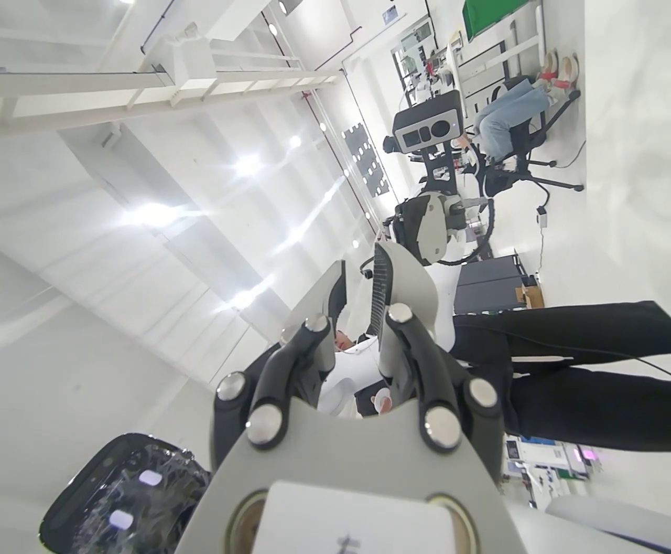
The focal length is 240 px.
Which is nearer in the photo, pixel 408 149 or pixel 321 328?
pixel 321 328

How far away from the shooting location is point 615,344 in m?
0.571

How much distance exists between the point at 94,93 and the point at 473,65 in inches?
189.27

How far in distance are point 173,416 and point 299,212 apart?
4.657 metres

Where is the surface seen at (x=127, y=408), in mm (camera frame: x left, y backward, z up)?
(3489, -3574, -2292)

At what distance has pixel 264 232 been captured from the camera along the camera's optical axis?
5223 millimetres

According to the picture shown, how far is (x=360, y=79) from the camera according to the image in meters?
5.974

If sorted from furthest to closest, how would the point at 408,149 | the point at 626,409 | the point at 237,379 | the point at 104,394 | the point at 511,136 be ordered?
the point at 104,394, the point at 511,136, the point at 626,409, the point at 408,149, the point at 237,379

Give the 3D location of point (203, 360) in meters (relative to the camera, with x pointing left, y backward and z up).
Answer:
(2.859, -4.371, -1.893)

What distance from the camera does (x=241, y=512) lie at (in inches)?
1.85

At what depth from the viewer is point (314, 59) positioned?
6.047 metres

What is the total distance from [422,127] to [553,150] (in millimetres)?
2575

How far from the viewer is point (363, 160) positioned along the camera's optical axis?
278.32 inches

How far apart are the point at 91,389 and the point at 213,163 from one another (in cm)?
406.4

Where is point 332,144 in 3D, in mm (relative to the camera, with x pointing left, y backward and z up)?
(693, -7000, 3456)

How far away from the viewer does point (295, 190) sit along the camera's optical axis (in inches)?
234.84

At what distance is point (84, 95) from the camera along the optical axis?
3.090 m

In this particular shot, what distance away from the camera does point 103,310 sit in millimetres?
3529

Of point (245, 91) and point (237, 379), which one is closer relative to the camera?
point (237, 379)

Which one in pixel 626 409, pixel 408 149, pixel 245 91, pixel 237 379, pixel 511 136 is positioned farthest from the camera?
pixel 245 91

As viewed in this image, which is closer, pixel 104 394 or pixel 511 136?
pixel 511 136

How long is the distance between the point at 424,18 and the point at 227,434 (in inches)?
281.43

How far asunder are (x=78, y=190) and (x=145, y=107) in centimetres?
174.8
